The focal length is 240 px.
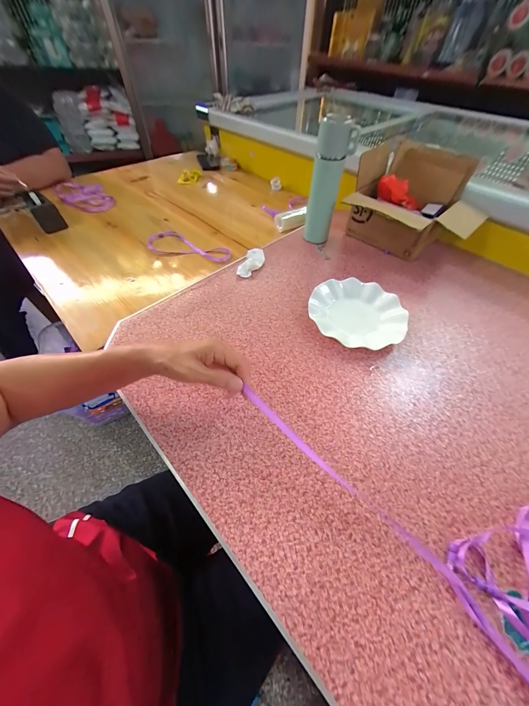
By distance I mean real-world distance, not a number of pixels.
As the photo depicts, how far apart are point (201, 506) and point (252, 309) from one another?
0.348 m

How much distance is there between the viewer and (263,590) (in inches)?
10.04

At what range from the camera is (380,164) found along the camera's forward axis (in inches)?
22.76

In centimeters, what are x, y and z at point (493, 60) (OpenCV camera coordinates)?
(100.4, -128.4, 106.9)

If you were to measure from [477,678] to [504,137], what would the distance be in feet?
6.483

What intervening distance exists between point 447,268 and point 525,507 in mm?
488

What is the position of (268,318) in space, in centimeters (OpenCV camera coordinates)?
(0.8, -6.8, 48.6)

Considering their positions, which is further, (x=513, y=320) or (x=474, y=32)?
(x=474, y=32)

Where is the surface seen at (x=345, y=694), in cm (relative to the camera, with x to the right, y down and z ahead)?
(7.2, 30.4, 21.6)

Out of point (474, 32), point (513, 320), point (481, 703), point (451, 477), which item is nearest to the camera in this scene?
point (481, 703)

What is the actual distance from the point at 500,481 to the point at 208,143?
1.385m

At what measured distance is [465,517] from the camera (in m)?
0.297

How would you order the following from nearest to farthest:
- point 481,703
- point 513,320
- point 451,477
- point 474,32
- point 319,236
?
point 481,703
point 451,477
point 513,320
point 319,236
point 474,32

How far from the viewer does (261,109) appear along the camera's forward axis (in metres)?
1.068

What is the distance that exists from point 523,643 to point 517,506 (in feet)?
0.428

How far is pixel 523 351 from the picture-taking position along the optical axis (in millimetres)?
445

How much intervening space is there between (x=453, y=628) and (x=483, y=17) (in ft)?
6.649

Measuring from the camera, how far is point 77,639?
7.74 inches

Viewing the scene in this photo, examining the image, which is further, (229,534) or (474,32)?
(474,32)

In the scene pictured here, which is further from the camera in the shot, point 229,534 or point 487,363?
point 487,363

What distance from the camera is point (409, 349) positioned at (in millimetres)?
447

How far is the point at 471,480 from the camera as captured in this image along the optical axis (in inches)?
12.65

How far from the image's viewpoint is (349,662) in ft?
0.747
